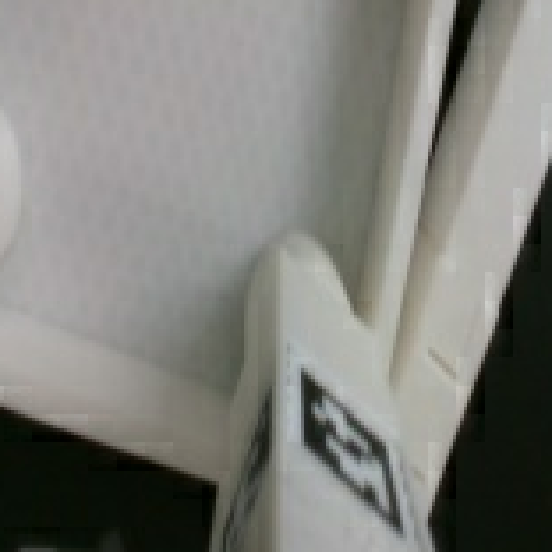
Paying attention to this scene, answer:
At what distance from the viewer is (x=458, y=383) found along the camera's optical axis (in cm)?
16.3

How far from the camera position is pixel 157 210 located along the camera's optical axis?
0.177 m

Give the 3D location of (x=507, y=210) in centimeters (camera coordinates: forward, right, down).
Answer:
(15.6, 6.6, -1.1)

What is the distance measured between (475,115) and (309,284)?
0.061 meters

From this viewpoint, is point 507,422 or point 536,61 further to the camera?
point 507,422

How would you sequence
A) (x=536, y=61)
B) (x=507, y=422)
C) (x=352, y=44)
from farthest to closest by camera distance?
1. (x=507, y=422)
2. (x=352, y=44)
3. (x=536, y=61)

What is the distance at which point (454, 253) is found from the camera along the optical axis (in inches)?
6.20

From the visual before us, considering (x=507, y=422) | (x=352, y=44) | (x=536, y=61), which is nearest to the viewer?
(x=536, y=61)

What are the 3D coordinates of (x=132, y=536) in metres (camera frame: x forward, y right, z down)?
(0.193, -0.048, 0.049)

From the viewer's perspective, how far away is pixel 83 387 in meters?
0.161

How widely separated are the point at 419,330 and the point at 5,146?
0.122 metres

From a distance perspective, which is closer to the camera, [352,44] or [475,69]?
[475,69]

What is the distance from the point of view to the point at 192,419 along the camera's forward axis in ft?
0.545

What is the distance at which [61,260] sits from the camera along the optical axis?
177 mm

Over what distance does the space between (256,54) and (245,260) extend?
0.036 meters

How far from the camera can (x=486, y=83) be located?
152 mm

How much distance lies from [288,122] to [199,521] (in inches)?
3.25

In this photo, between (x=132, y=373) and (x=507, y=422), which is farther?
(x=507, y=422)

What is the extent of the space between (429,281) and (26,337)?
0.385 ft

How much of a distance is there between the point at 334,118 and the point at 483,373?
0.246 ft

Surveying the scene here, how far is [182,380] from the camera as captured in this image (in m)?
0.176

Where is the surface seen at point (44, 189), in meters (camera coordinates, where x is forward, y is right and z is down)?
(0.174, -0.069, -0.014)

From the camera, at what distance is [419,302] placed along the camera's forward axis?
159mm
